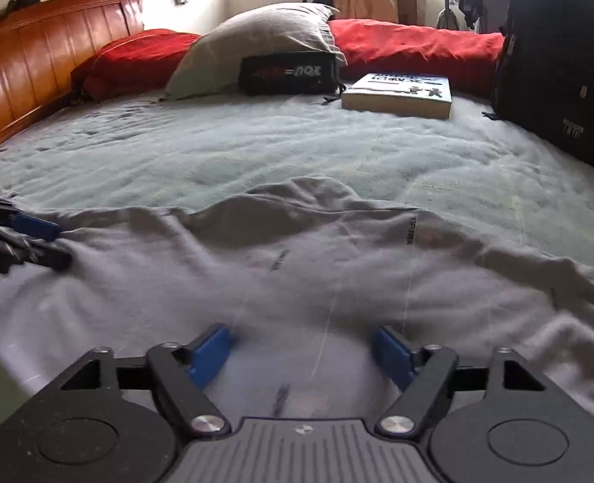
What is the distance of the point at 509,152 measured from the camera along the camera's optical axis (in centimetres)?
34.6

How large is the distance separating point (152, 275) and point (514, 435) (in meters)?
0.205

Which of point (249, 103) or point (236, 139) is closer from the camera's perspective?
point (236, 139)

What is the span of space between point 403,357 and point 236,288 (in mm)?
109

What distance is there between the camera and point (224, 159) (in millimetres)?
336

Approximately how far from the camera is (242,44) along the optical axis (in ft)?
2.099

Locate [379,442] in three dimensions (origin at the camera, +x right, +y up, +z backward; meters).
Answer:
(0.015, -0.037, -0.050)

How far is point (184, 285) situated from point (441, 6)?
2.174m

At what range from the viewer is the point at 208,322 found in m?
0.165

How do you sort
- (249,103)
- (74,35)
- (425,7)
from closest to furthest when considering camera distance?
(249,103), (74,35), (425,7)

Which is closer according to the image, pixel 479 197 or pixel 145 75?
pixel 479 197

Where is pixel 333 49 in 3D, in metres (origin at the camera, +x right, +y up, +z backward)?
(0.076, 0.420, -0.612)

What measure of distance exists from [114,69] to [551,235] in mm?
1199

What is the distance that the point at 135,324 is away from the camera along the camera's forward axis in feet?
0.542

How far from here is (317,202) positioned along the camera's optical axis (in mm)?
235

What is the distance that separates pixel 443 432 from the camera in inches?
1.96

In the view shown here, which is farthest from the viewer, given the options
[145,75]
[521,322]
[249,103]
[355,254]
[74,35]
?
[74,35]

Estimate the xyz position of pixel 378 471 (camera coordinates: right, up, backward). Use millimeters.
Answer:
(14, -39, -43)

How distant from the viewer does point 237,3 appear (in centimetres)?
209.8

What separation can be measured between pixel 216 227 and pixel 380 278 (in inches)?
4.74

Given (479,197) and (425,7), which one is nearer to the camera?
(479,197)

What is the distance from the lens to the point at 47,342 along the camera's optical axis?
6.07 inches

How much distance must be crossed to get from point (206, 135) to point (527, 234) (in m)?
0.399
